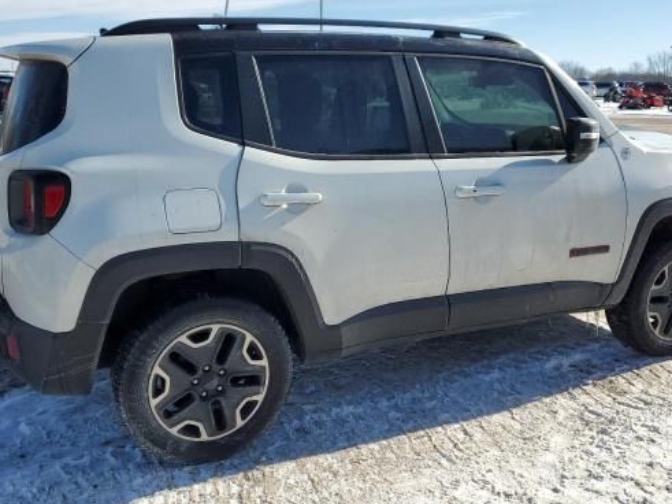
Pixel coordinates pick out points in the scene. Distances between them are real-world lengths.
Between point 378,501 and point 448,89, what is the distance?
79.1 inches

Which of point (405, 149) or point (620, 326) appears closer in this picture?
point (405, 149)

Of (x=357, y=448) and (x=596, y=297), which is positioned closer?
(x=357, y=448)

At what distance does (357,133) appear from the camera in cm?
343

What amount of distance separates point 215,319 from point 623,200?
2317 mm

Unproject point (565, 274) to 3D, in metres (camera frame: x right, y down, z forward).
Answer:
(1.24, 0.12, 3.95)

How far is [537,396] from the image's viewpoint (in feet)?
12.8

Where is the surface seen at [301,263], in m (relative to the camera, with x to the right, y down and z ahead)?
(-0.15, 0.05, 3.22)

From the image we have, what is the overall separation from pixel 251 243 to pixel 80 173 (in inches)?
29.1

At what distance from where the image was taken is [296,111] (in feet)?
10.8

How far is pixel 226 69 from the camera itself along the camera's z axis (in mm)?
3204

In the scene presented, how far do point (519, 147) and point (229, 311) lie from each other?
176cm

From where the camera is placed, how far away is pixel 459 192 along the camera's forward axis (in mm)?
3528

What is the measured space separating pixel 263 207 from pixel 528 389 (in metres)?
1.86

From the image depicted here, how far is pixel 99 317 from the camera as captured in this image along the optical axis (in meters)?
2.96

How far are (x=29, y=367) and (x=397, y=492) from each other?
1592 mm

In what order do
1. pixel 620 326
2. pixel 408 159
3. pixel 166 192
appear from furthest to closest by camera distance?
pixel 620 326 > pixel 408 159 > pixel 166 192

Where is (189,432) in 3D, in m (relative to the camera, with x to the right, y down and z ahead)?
(-0.64, 0.78, 3.21)

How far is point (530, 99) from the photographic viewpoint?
3.95 m

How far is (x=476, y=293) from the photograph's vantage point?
3716mm

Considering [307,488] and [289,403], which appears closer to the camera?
[307,488]

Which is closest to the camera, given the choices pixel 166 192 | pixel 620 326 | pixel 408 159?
pixel 166 192

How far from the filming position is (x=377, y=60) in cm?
352
